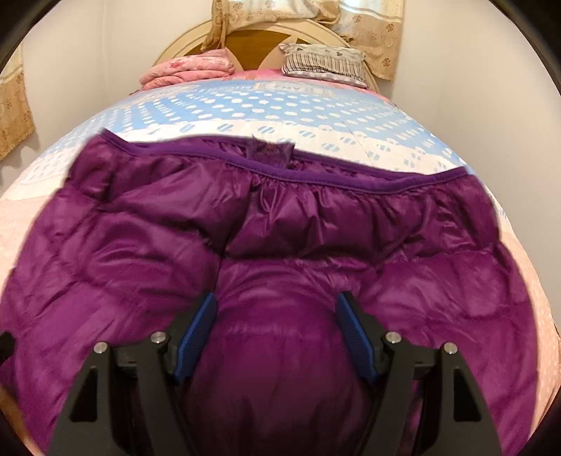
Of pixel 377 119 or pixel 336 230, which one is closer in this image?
pixel 336 230

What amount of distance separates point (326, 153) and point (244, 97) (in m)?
0.408

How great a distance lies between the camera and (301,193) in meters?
0.132

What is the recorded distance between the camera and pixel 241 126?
1.172ft

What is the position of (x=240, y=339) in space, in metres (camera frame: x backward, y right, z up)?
(-0.089, -0.015, -0.045)

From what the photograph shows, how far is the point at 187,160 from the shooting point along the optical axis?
13.5 cm

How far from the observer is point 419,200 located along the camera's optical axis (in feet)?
0.439

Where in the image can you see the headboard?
(260, 39)

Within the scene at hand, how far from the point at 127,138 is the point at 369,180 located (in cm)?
47.0

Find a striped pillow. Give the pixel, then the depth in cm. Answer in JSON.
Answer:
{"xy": [322, 62], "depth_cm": 99.9}

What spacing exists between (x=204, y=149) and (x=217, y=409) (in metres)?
0.153

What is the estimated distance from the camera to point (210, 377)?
7.0 centimetres

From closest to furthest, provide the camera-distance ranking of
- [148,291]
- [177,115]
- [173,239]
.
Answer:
[148,291], [173,239], [177,115]

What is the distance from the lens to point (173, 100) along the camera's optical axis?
560 millimetres

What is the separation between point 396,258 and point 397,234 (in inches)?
0.74

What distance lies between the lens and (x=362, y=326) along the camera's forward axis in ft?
0.259

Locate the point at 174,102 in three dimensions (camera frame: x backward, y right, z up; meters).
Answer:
(-0.537, -0.324, 0.443)

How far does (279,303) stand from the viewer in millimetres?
110

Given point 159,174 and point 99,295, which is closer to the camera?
point 99,295
